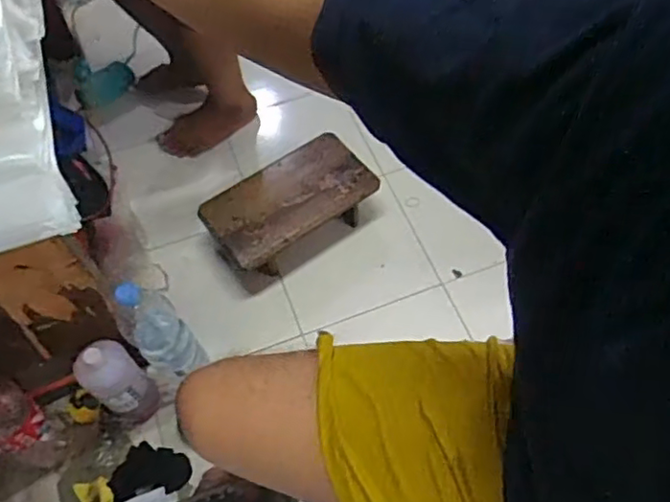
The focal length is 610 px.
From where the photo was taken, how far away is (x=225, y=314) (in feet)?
3.808

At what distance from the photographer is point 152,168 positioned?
1382 millimetres

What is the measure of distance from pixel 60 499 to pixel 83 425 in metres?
0.122

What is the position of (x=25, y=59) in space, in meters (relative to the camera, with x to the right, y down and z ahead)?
(-0.216, -0.134, 0.432)

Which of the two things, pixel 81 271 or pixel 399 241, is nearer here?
pixel 81 271

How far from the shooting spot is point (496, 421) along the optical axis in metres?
0.527

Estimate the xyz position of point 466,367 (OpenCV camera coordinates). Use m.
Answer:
(0.119, 0.106, 0.557)

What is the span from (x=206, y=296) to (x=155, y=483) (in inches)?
13.32

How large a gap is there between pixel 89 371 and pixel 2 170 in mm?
587

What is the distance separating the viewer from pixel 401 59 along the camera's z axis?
1.169ft

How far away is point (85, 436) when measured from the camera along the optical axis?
1079 millimetres

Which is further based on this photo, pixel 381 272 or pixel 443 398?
pixel 381 272

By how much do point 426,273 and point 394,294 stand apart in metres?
0.077

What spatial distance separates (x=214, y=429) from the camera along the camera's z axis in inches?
23.39

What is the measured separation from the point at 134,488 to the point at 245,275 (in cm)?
42.5

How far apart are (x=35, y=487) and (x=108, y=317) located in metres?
0.347

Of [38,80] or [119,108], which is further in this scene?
[119,108]

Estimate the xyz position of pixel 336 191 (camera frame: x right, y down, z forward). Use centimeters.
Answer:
(0.4, -11.9, 121.7)

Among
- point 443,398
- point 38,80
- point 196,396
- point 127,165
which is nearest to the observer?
point 38,80

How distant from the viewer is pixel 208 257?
121.8 cm

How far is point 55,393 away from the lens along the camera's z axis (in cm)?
108.1

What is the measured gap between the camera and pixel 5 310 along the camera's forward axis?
0.852m

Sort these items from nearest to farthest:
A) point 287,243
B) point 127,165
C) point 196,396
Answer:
1. point 196,396
2. point 287,243
3. point 127,165
